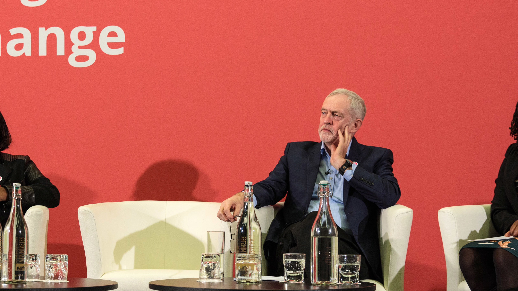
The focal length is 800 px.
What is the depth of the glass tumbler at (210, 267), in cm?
247.7
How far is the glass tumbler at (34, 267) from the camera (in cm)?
254.7
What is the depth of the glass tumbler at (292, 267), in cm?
238.5
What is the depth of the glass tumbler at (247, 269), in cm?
239.3
